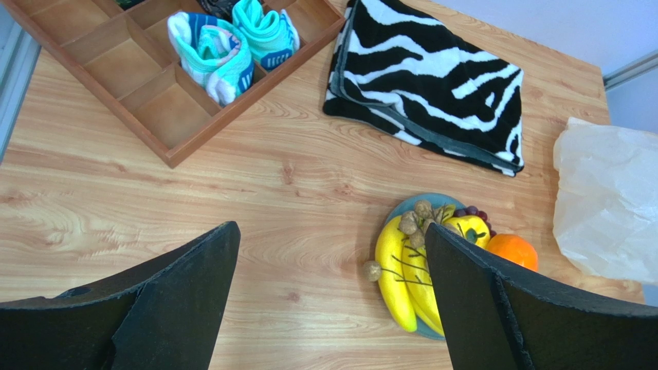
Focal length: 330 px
* **sensor-to-point [178, 346] distance:** 9 cm
* **foreground pick, point [122, 311] vs point [272, 270]:** point [122, 311]
* **camera depth of point [394, 207]:** 53 cm
* **far object point [73, 199] vs point [621, 318]:** point [73, 199]
* **sensor-to-point [451, 78] distance:** 60 cm
* **Distance (point [73, 199], point [272, 270]):** 25 cm
